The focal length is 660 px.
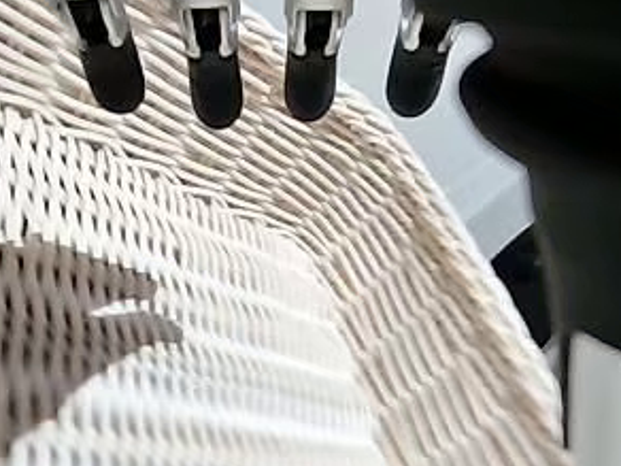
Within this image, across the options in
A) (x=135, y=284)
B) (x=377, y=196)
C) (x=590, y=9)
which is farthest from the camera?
(x=377, y=196)

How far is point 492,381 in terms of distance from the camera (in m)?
0.240

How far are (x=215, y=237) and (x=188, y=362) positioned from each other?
2.73 inches

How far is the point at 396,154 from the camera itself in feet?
0.959

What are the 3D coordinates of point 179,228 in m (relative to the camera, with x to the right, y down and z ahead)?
(-0.046, -0.002, 0.232)

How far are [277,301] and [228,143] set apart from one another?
64mm

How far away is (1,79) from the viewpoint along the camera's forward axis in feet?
0.668

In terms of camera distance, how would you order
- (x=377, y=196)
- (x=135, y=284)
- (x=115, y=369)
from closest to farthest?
(x=115, y=369), (x=135, y=284), (x=377, y=196)

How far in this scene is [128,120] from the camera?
233 mm

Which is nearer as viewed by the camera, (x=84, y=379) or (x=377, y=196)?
(x=84, y=379)

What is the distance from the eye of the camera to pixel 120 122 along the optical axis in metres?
0.230

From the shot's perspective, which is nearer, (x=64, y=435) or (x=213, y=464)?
(x=64, y=435)

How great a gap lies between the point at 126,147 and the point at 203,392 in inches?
3.82

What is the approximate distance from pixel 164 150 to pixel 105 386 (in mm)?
108

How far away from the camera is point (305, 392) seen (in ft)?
0.737

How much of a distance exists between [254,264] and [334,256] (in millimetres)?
50

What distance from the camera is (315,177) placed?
289 millimetres

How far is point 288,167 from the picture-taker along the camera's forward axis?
279 mm

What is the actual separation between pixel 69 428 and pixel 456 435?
0.141 m

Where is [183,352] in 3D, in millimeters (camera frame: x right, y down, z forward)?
(-37, 35, 192)

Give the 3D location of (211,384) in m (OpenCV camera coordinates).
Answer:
(-0.029, 0.045, 0.193)

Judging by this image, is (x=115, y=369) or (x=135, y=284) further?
(x=135, y=284)

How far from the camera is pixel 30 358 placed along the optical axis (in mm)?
150
